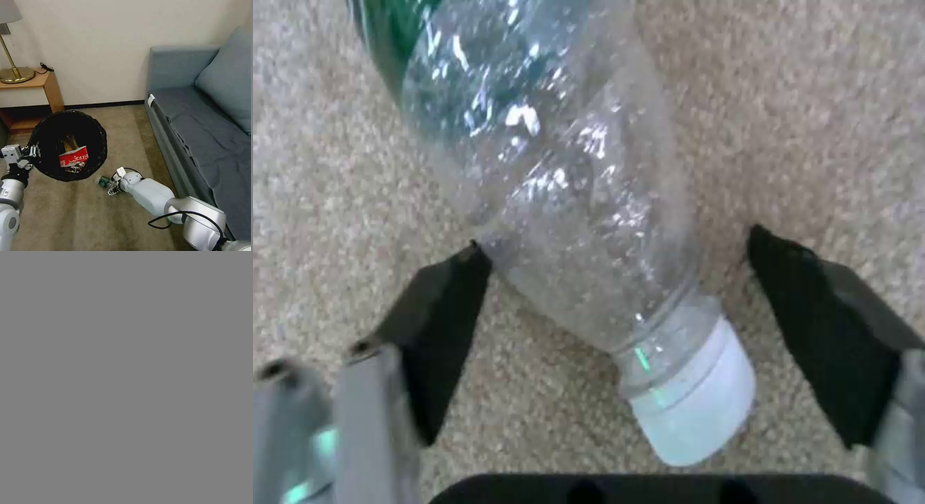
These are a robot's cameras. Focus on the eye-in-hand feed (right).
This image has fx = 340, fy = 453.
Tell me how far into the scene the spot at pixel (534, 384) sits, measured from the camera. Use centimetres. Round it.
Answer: About 12cm from the camera.
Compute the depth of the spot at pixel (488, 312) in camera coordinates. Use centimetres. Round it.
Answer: It's about 12cm away.
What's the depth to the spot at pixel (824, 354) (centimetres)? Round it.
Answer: 9cm from the camera.
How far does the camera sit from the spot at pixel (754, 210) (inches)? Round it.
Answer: Roughly 5in from the viewpoint.
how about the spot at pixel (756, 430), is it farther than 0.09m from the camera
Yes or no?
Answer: Yes.
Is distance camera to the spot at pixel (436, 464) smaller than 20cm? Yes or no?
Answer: Yes.
